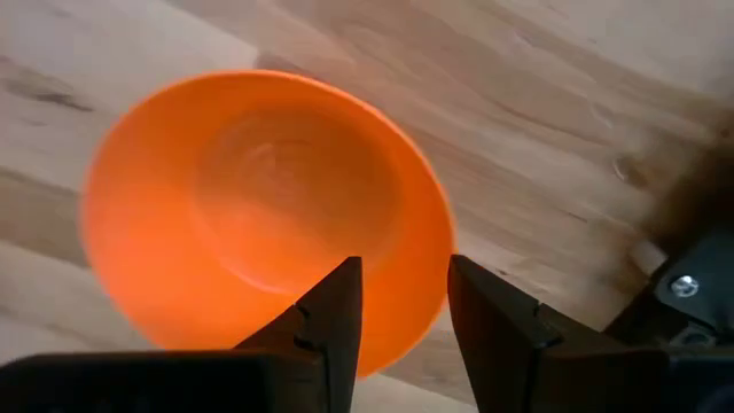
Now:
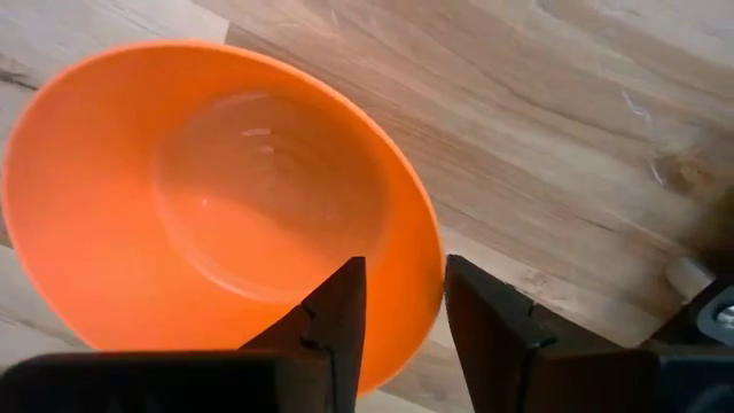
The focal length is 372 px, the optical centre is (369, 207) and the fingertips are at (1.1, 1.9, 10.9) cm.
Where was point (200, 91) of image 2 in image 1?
[236, 108]
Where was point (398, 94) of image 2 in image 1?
[404, 108]
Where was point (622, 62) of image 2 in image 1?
[587, 81]
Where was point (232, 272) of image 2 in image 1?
[255, 269]
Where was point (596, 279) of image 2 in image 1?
[574, 263]
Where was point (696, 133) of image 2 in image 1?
[648, 138]
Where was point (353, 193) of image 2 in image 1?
[365, 194]
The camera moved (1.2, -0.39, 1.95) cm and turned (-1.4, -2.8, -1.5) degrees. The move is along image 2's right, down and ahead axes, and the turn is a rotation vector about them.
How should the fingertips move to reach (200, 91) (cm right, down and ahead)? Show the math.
Match in image 1: (236, 108)
Lens distortion: small
Without the rotation = (236, 108) rotated by (1.4, 2.8, 1.5) degrees = (258, 97)
Disparity in x = 258 - 200 = 58 px
Pixels from centre = 258 - 369 = -111 px
Depth = (focal length * move right - pixels from centre * move ahead) / disparity = (372 * 1.2 - (-111) * 1.95) / 58 = (446.4 - (-216.45)) / 58 = 662.85 / 58 = 11.4 cm
Right of the camera = (x - centre x) * depth / focal length = (200 - 369) * 11.4 / 372 = -5.2 cm
Down from the camera = (y - centre y) * depth / focal length = (91 - 207) * 11.4 / 372 = -3.6 cm
From the fingertips = (right, down, depth) - fingertips = (-5.2, -3.6, 11.4) - (1.1, 1.9, 10.9) = (-6.3, -5.5, 0.5) cm
Between the fingers? no
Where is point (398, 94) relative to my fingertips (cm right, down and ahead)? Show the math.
Match in image 1: (404, 108)
Lens distortion: small
Without the rotation = (404, 108) rotated by (1.4, 2.8, 1.5) degrees = (425, 99)
Disparity in x = 425 - 398 = 27 px
Pixels from centre = 425 - 369 = 56 px
Depth = (focal length * move right - pixels from centre * move ahead) / disparity = (372 * 1.2 - 56 * 1.95) / 27 = (446.4 - 109.2) / 27 = 337.2 / 27 = 12.5 cm
Right of the camera = (x - centre x) * depth / focal length = (398 - 369) * 12.5 / 372 = 1.0 cm
Down from the camera = (y - centre y) * depth / focal length = (94 - 207) * 12.5 / 372 = -3.8 cm
From the fingertips = (right, down, depth) - fingertips = (1.0, -3.8, 12.5) - (1.1, 1.9, 10.9) = (-0.1, -5.7, 1.6) cm
Between the fingers? no
